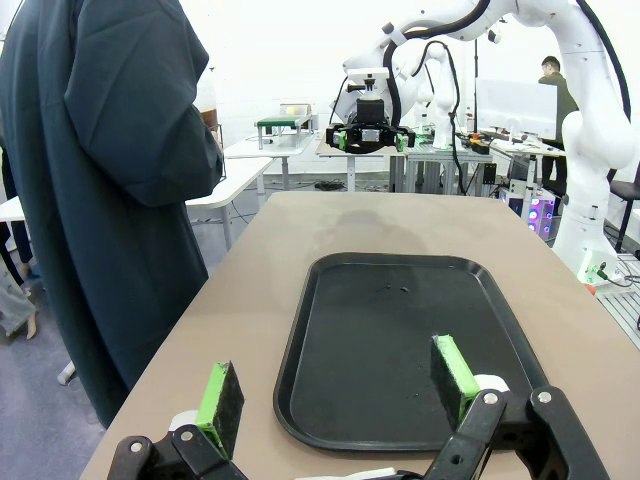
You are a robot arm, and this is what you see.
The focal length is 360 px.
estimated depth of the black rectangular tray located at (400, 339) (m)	0.392
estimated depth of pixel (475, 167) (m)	2.460
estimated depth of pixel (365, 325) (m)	0.418
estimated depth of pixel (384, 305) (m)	0.452
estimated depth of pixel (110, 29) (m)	0.303
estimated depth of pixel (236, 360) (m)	0.368
